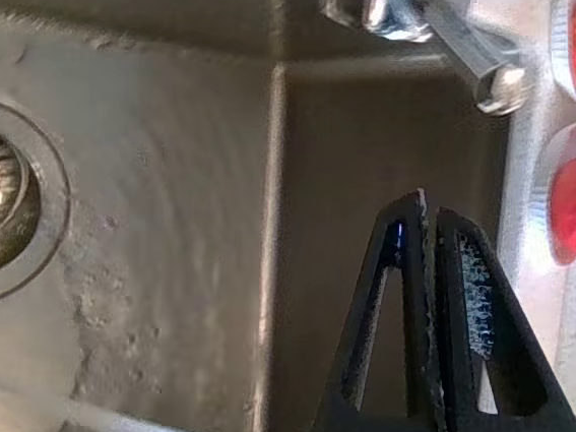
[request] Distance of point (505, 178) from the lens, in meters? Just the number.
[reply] 0.446
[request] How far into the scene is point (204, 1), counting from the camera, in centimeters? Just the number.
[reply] 36.2
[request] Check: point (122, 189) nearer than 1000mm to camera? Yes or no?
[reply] yes
